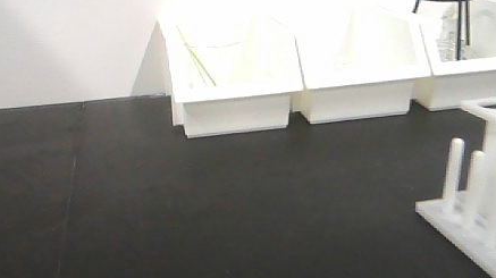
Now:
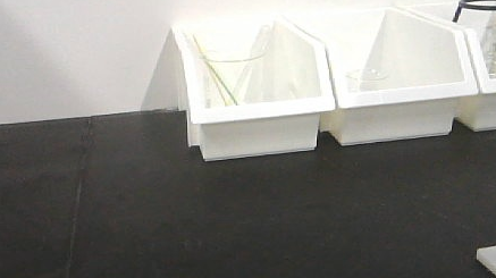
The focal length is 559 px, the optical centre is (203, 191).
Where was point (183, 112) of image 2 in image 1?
[168, 97]
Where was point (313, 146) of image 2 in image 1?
[285, 125]
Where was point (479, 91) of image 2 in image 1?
[431, 73]
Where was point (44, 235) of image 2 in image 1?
[43, 199]
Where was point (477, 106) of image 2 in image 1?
[431, 87]
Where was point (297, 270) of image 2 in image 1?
[264, 223]
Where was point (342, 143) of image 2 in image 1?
[311, 122]
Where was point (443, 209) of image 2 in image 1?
[394, 174]
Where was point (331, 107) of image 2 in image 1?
[300, 88]
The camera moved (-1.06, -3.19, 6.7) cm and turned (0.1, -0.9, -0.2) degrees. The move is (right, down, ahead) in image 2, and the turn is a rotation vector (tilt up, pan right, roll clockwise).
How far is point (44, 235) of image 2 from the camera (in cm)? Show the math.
Match in image 1: (43, 199)
Lens distortion: small
Without the rotation = (43, 199) rotated by (-0.1, 0.9, 0.2) degrees = (52, 199)
Disparity in y = 199 - 235 = -36 px
Pixels from centre = 199 - 191 = 8 px
Depth = (focal length * move down - pixels from centre * move ahead) / disparity = (559 * (-3.19) - 8 * 6.7) / (-36) = (-1783.21 - 53.6) / (-36) = -1836.81 / (-36) = 51.0 cm
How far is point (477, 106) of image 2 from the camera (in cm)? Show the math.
Match in image 1: (431, 87)
Lens distortion: small
Without the rotation = (431, 87) rotated by (-0.1, 0.9, 0.2) degrees = (442, 88)
Disparity in x = 442 - 477 = -35 px
Pixels from centre = 442 - 203 = 239 px
Depth = (focal length * move right - pixels from centre * move ahead) / disparity = (559 * (-1.06) - 239 * 6.7) / (-35) = (-592.54 - 1601.3) / (-35) = -2193.84 / (-35) = 62.7 cm
